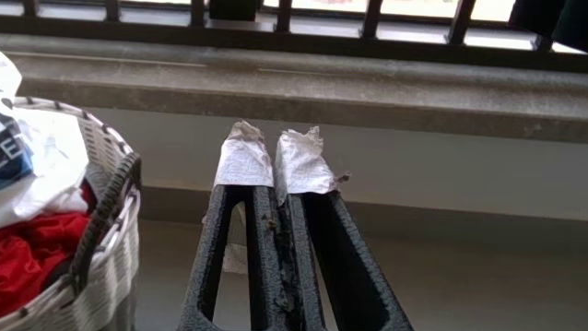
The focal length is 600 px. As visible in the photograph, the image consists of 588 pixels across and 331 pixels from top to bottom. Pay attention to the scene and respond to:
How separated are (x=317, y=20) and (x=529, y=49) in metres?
0.304

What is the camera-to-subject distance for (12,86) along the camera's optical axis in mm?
608

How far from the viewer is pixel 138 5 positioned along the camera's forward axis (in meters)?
0.910

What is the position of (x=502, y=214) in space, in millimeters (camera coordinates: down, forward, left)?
(78, 1001, -326)

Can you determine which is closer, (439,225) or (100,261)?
(100,261)

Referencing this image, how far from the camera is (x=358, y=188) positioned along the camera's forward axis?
0.978 meters

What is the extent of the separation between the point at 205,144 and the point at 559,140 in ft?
1.657

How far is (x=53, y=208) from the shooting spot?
1.810 feet

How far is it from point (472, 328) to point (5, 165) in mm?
695

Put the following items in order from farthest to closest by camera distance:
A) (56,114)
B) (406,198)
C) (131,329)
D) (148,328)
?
1. (406,198)
2. (148,328)
3. (131,329)
4. (56,114)

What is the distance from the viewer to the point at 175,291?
920 millimetres

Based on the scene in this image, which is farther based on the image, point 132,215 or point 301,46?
point 301,46

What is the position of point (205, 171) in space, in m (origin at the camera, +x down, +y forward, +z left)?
(0.009, 0.957, 0.144)

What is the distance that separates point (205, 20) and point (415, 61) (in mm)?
315

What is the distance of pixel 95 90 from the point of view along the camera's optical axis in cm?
84.5

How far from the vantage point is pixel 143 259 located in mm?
952

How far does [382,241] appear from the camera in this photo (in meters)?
1.030

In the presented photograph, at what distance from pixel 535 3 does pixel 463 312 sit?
0.554 meters

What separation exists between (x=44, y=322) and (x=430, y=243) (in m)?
0.698

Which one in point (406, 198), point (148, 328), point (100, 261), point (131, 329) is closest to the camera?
point (100, 261)

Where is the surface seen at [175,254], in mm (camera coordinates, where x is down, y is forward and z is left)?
(145, 967, 194)

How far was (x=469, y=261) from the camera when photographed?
3.312 feet

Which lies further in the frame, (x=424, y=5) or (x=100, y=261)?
(x=424, y=5)
